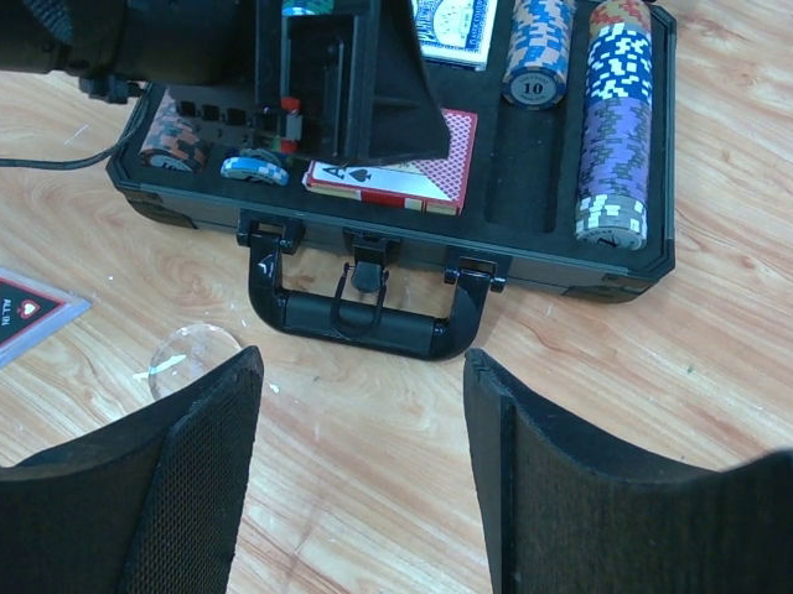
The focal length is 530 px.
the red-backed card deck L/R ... Right.
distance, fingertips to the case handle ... 7 inches.
